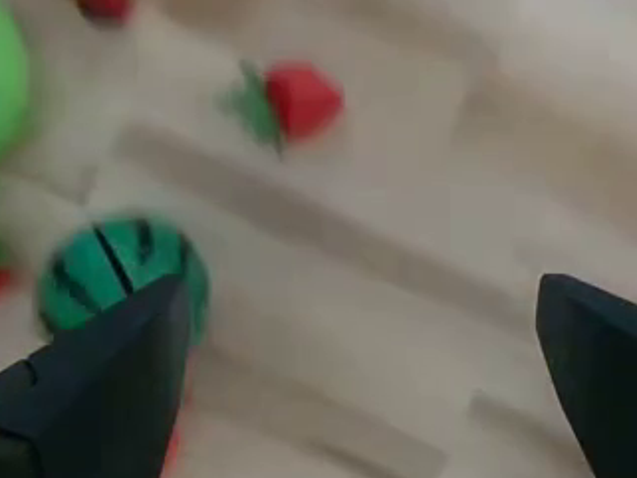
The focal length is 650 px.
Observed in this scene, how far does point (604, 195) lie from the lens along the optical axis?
284mm

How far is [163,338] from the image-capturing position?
0.090 metres

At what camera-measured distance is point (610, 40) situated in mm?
286

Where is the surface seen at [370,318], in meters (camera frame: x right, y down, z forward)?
(0.022, 0.033, 0.280)

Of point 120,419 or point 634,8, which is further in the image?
point 634,8

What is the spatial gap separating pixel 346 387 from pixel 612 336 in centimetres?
20.1

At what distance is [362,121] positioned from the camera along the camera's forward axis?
0.282 meters

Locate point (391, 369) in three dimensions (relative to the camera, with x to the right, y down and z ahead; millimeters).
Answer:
(31, 55, 280)

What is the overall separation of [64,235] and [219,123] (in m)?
0.081

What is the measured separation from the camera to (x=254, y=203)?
0.918 ft

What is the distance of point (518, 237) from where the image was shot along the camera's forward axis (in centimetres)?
28.3

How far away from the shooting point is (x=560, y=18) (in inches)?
11.23

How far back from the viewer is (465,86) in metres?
0.283

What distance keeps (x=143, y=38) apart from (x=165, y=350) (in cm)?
22.2

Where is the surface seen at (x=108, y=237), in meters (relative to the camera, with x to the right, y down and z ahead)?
(-0.074, -0.001, 0.229)

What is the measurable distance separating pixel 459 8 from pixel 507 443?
0.191 m

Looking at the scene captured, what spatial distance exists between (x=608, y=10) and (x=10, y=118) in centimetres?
26.2

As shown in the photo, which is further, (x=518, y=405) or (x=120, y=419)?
(x=518, y=405)

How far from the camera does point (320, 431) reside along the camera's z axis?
279mm

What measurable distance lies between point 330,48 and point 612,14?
5.11 inches

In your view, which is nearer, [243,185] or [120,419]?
[120,419]
